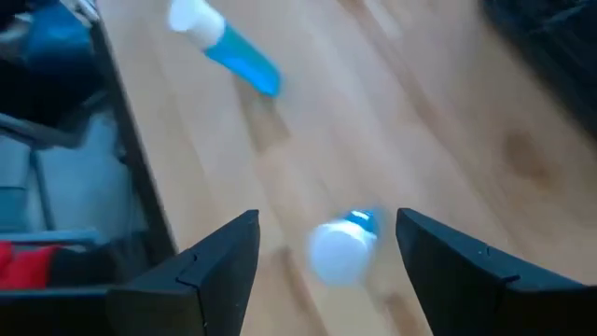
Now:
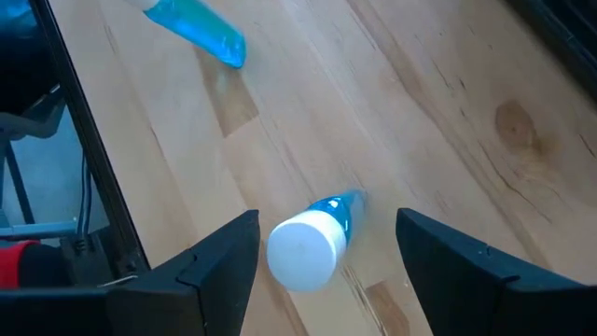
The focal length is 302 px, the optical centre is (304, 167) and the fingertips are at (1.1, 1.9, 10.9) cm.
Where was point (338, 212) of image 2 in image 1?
[363, 224]
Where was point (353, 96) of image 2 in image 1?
[374, 123]
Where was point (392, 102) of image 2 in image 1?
[408, 129]
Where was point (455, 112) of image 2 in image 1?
[465, 140]
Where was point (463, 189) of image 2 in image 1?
[473, 210]
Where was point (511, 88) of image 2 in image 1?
[514, 121]
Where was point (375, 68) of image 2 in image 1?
[394, 99]
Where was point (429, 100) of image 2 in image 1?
[442, 129]
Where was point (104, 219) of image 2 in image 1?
[145, 228]
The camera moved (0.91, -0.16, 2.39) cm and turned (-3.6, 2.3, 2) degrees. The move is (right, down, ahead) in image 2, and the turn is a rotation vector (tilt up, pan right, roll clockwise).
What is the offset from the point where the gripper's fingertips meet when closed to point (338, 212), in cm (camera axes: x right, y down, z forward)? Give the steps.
Same point in image 1: (363, 224)
Lens distortion: small
Without the rotation = (363, 224) rotated by (3.6, -2.3, -2) degrees = (352, 202)
Disparity in x = 352 - 338 = 14 px
Pixels from centre = 352 - 304 = 48 px
Depth = (focal length * move right - pixels from centre * move ahead) / disparity = (302 * 0.91 - 48 * 2.39) / 14 = (274.82 - 114.72) / 14 = 160.1 / 14 = 11.4 cm
Right of the camera = (x - centre x) * depth / focal length = (338 - 304) * 11.4 / 302 = 1.3 cm
Down from the camera = (y - centre y) * depth / focal length = (212 - 167) * 11.4 / 302 = 1.7 cm
From the fingertips = (right, down, depth) - fingertips = (1.3, 1.7, 11.4) - (1.1, 1.9, 10.9) = (0.2, -0.2, 0.5) cm
Between the fingers? maybe
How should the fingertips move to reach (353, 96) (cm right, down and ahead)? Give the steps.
Same point in image 1: (374, 123)
Lens distortion: small
Without the rotation = (374, 123) rotated by (3.6, -2.3, -2) degrees = (360, 102)
Disparity in x = 360 - 353 = 7 px, too small to triangulate
Estimated depth ~ 18.0 cm
Right of the camera = (x - centre x) * depth / focal length = (353 - 304) * 18.0 / 302 = 2.9 cm
Down from the camera = (y - centre y) * depth / focal length = (96 - 167) * 18.0 / 302 = -4.2 cm
From the fingertips = (right, down, depth) - fingertips = (2.9, -4.2, 18.0) - (1.1, 1.9, 10.9) = (1.8, -6.1, 7.1) cm
Between the fingers? no
